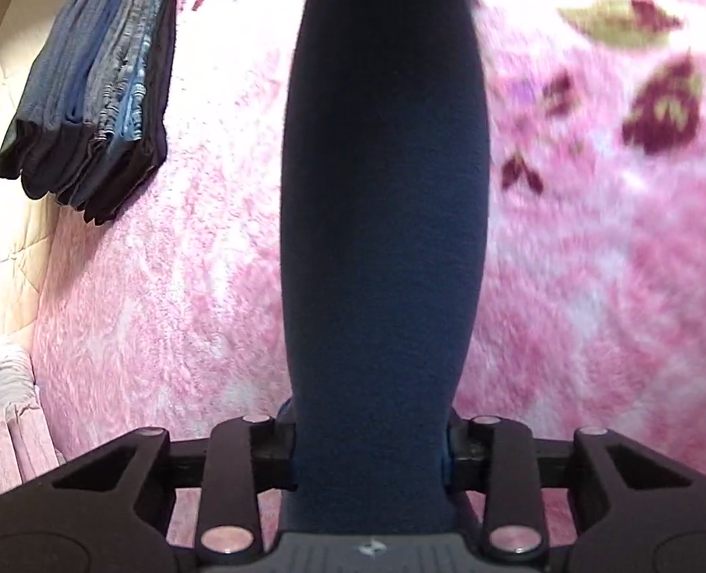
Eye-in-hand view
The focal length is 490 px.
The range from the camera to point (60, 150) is 56.6 cm.
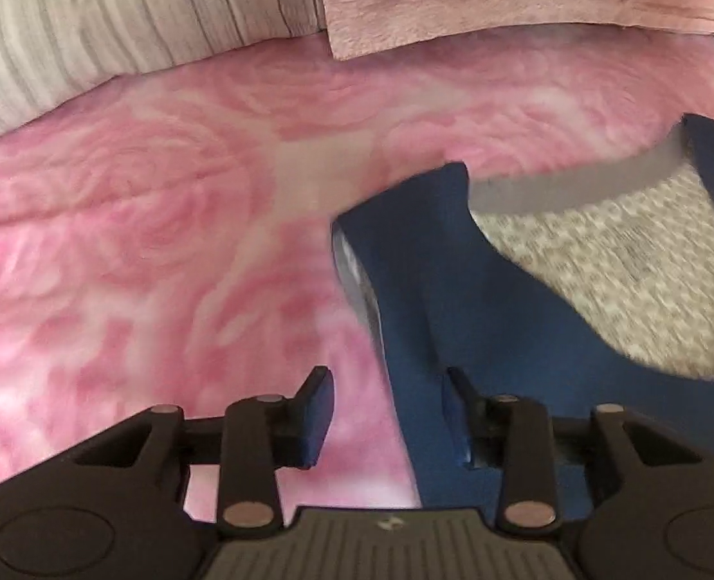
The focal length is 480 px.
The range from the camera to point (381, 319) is 18.4 cm.
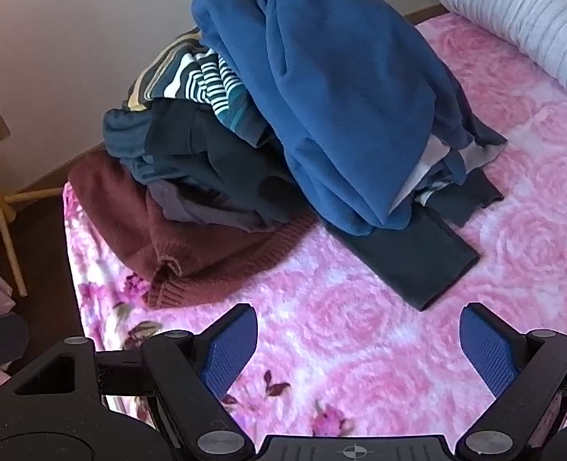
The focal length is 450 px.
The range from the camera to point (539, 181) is 50.7 cm.
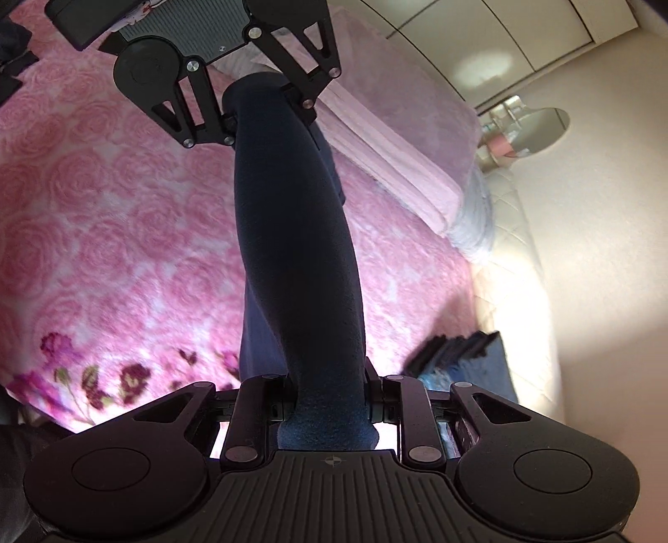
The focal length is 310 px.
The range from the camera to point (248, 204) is 11.3 cm.
